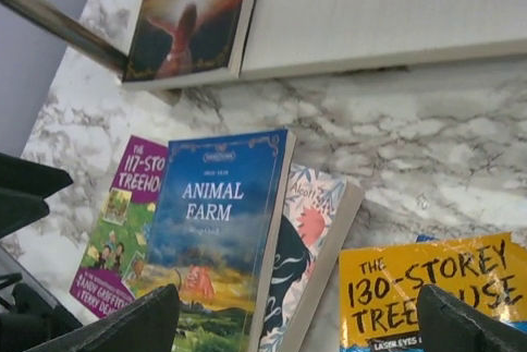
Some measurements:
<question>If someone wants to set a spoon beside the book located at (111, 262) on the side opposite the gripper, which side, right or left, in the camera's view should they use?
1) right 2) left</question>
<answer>2</answer>
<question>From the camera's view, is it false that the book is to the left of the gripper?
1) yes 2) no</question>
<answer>2</answer>
